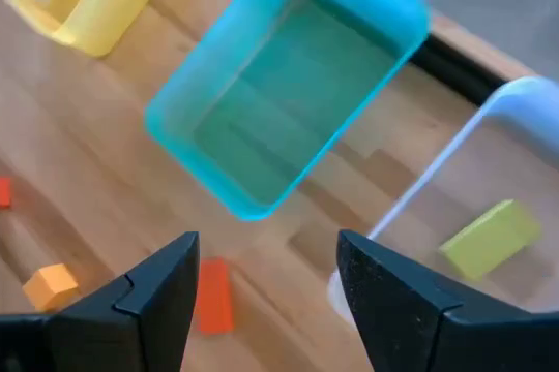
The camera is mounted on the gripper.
- If you stood behind the camera looking the way it points, which hand would be on the side of the orange block at <51, 287>: right or left?
- Left
- If I widen the canvas only on the side opposite where the orange block at <51, 287> lies relative to the gripper, do I extend the left or right edge?
- Right
